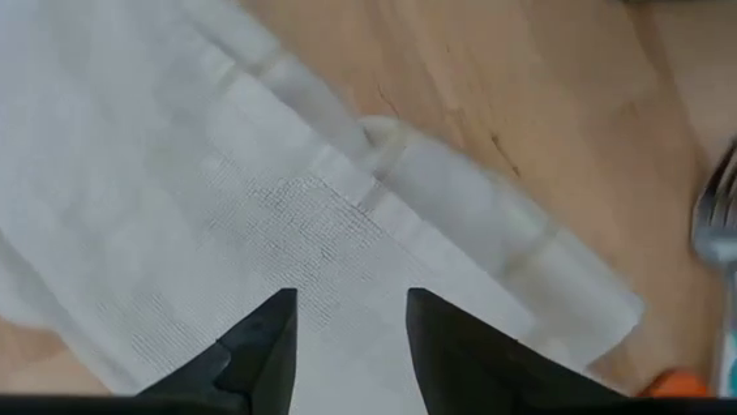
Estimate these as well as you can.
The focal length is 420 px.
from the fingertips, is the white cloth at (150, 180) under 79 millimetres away no
